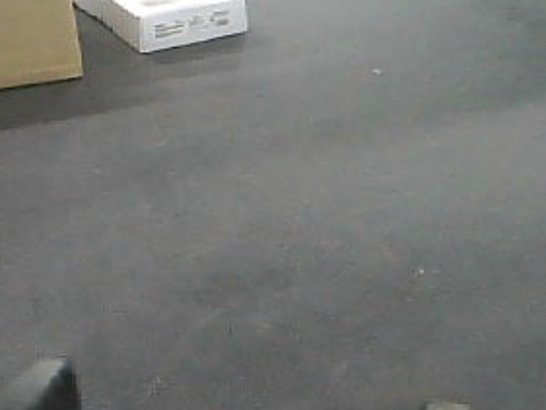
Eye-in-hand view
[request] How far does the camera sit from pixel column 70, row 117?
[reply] 966 mm.
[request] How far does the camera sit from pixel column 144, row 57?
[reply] 1118 mm.
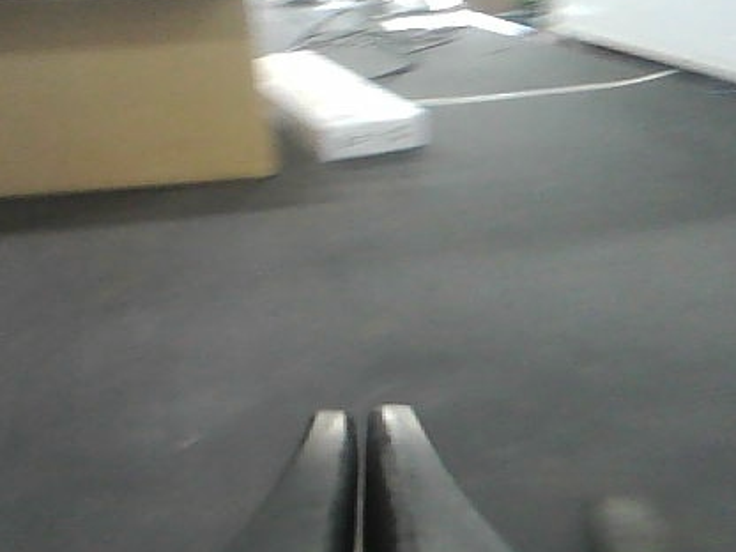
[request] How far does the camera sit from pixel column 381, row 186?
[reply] 1011 mm.
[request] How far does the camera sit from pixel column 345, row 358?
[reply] 639 mm.
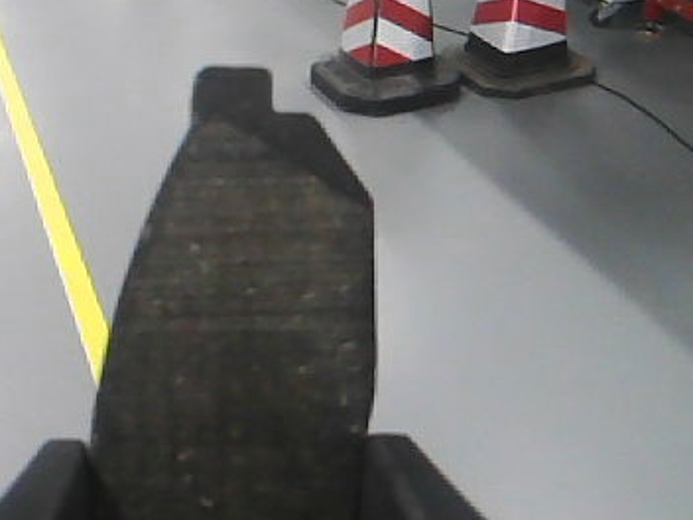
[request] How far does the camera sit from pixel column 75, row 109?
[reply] 2591 mm.
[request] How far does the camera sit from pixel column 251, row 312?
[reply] 124 mm.
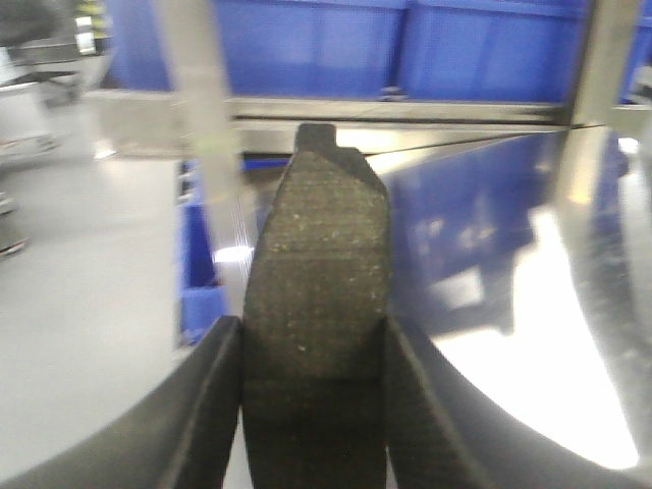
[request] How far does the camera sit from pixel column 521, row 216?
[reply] 622 mm.
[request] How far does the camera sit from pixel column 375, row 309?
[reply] 112 mm.
